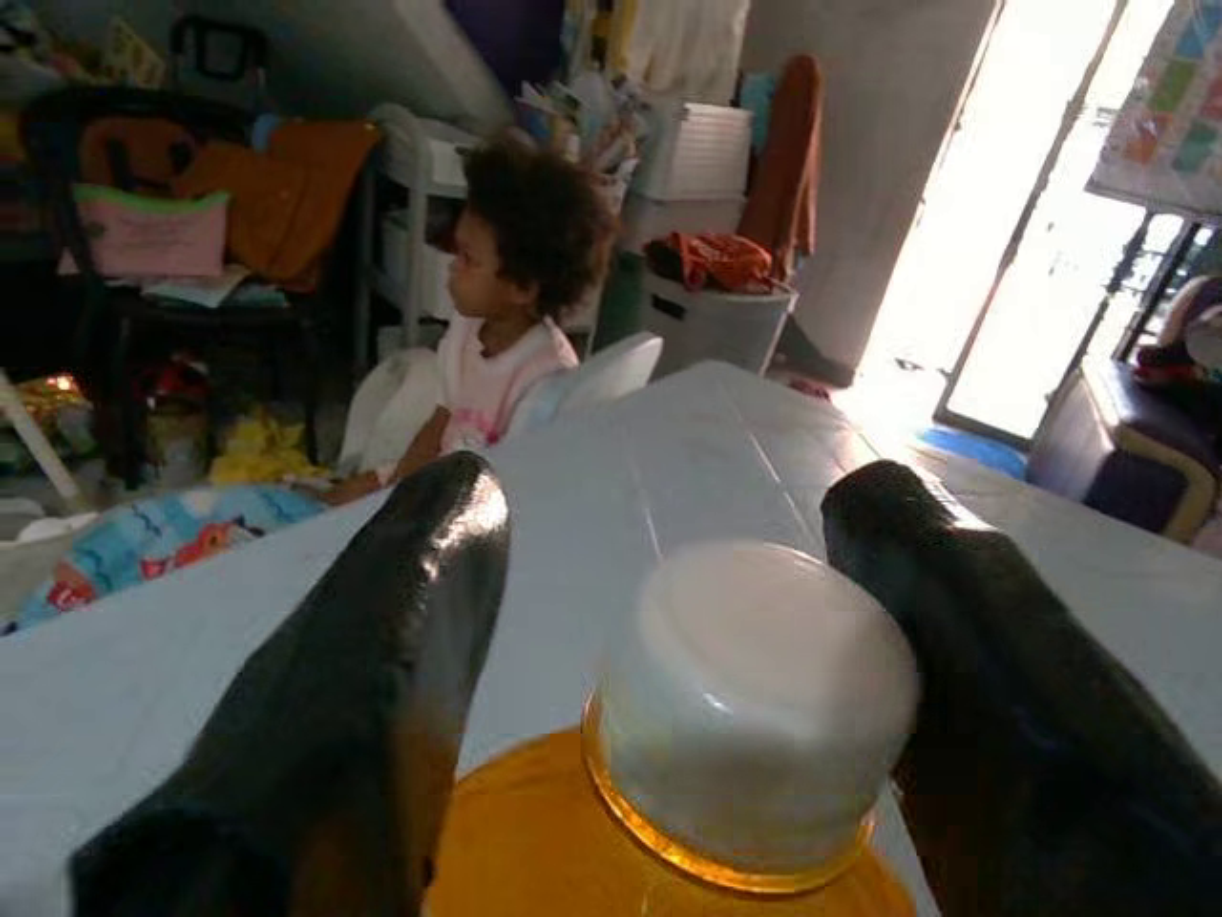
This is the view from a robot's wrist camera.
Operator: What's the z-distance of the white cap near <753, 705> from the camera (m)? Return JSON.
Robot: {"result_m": 0.064}
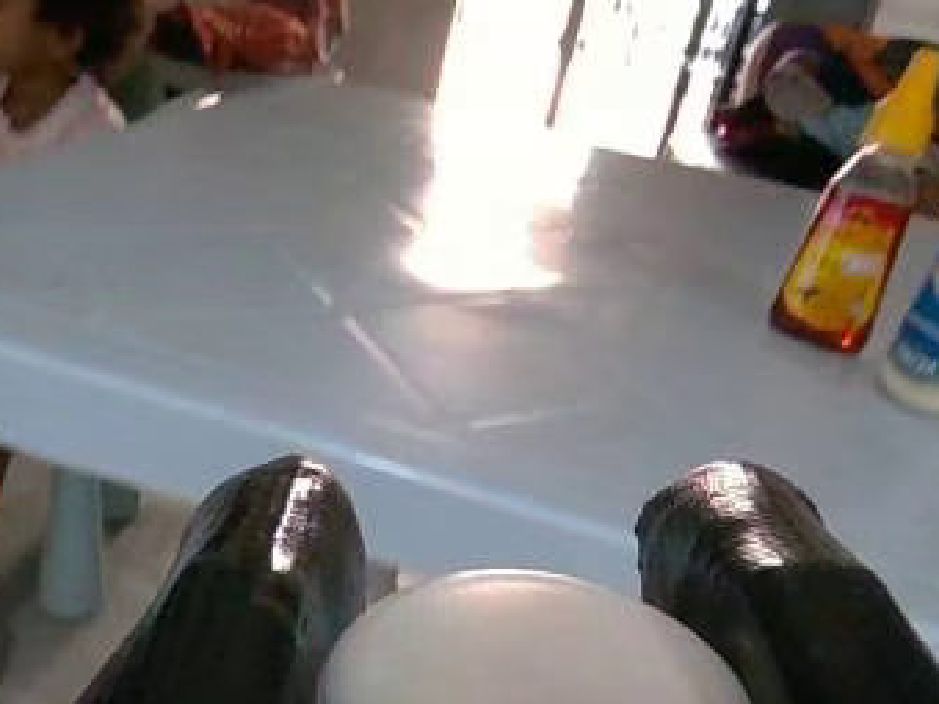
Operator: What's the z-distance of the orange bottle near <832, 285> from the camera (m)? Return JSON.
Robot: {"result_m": 0.570}
